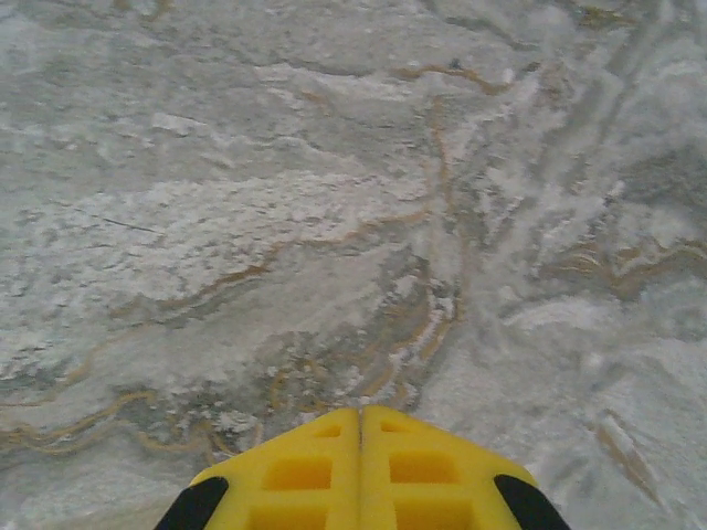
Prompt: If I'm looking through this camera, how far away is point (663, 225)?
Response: I'd say 0.178 m.

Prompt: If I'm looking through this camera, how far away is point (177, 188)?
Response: I'd say 0.133 m.

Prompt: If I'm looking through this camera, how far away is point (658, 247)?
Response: I'd say 0.178 m.

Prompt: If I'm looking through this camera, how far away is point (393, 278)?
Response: I'd say 0.151 m.

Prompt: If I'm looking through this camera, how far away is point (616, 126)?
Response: I'd say 0.170 m.

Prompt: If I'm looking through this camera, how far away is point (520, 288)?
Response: I'd say 0.163 m.

